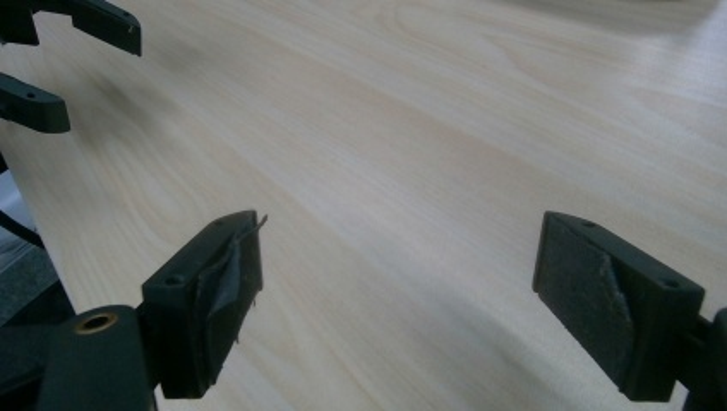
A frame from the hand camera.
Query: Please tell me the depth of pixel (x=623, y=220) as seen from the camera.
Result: The camera is 0.144 meters from pixel (x=623, y=220).
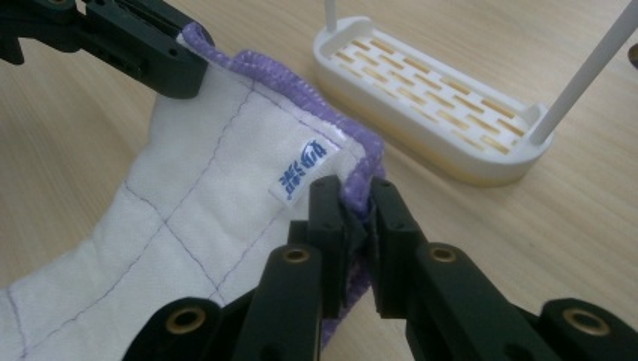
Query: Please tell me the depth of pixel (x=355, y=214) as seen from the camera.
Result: The camera is 0.086 meters from pixel (x=355, y=214).
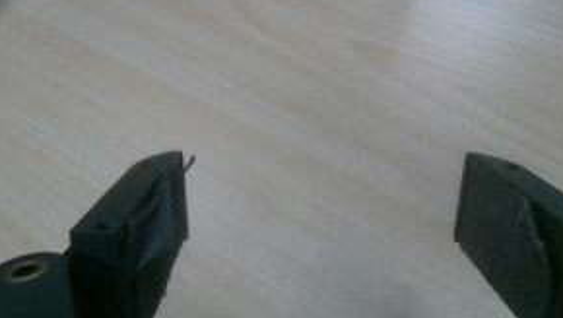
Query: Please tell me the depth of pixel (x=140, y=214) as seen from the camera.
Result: The camera is 0.072 meters from pixel (x=140, y=214).
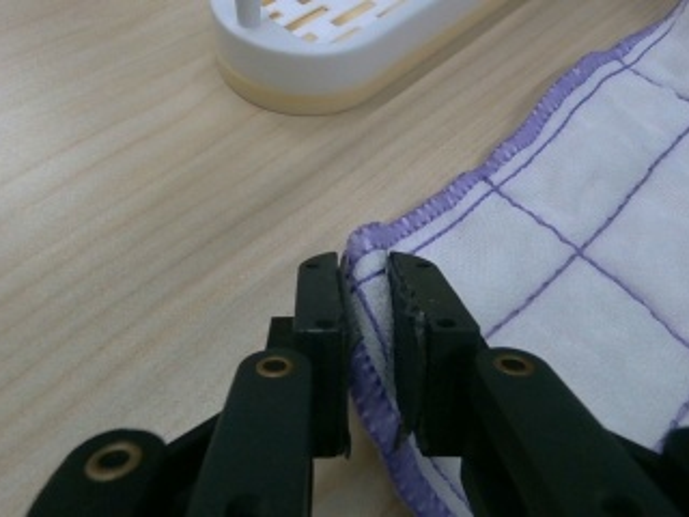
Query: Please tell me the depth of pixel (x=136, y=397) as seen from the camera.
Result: The camera is 0.112 meters from pixel (x=136, y=397).
